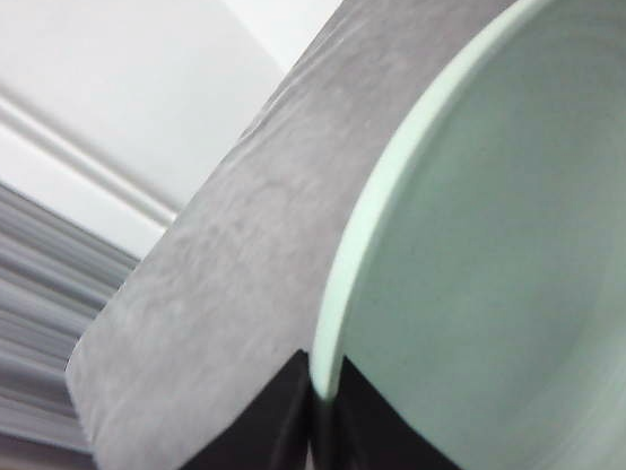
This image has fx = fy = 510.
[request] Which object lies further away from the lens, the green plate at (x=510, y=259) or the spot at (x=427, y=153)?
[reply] green plate at (x=510, y=259)
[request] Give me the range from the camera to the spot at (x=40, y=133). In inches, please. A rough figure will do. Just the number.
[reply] 49
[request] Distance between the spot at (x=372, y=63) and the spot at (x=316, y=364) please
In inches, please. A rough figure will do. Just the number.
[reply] 25
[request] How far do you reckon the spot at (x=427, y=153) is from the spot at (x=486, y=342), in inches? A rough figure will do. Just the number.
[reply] 3
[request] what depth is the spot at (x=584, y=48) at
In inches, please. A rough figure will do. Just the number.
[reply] 5
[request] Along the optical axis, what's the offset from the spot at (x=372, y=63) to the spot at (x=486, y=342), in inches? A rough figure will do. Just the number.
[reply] -21
